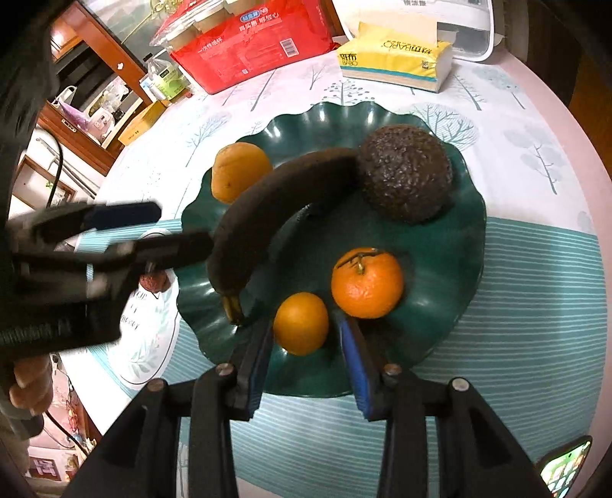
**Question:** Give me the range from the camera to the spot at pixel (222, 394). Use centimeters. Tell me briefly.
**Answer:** The camera sees the spot at pixel (222, 394) at a depth of 6.3cm.

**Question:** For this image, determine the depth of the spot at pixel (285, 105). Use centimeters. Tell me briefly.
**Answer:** The spot at pixel (285, 105) appears at a camera distance of 25.5cm.

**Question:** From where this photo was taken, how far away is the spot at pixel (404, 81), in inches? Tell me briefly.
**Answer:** From the lens, the spot at pixel (404, 81) is about 7.7in away.

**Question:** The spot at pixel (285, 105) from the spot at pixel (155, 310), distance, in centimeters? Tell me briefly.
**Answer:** The 3D distance between the spot at pixel (285, 105) and the spot at pixel (155, 310) comes to 29.2cm.

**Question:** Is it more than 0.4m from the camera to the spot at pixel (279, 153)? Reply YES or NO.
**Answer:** NO

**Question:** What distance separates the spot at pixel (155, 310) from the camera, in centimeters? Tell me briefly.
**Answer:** In camera coordinates, the spot at pixel (155, 310) has a depth of 20.5cm.

